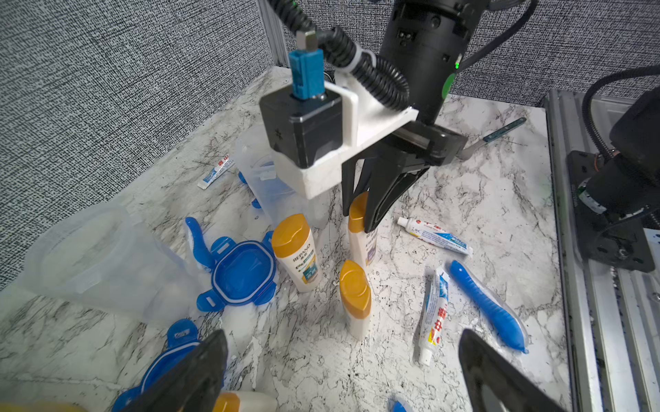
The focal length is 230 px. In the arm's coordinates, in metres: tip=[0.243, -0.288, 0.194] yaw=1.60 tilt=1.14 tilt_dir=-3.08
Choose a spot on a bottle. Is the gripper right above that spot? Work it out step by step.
Bottle: at (294, 249)
Going straight down, the gripper lands at: (349, 378)
Error right in the picture ≈ -0.045 m
Error up in the picture ≈ 0.086 m
Picture right, in the arm's axes = (cos(yaw), sin(yaw)) = (cos(1.60), sin(1.60)) = (-0.029, 1.000)
Picture up, in the arm's axes = (-sin(yaw), cos(yaw)) = (-1.000, -0.029)
Move = error right · picture right + error up · picture up = -0.045 · (-0.029, 1.000) + 0.086 · (-1.000, -0.029) = (-0.085, -0.047) m
Goal = tip + move = (0.243, -0.288) + (-0.085, -0.047) = (0.158, -0.335) m
Length of the move = √((-0.085)² + (-0.047)²) = 0.097 m
Lined up (within 0.02 m)? 0.097 ≥ 0.02, so no
